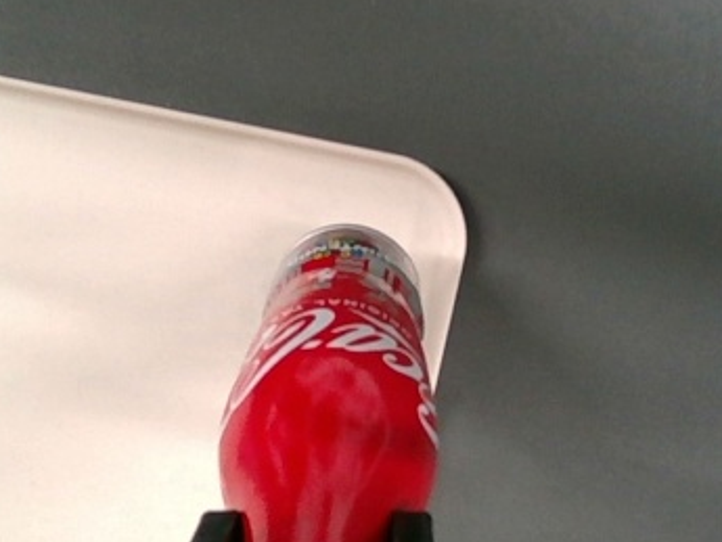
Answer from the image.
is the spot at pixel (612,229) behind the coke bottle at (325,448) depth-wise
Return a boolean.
True
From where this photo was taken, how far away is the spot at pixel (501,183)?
Approximately 33.8 centimetres
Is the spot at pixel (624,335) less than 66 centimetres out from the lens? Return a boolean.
True
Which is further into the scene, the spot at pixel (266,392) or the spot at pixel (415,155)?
The spot at pixel (415,155)
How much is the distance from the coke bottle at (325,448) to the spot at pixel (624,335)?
Approximately 21.8 centimetres
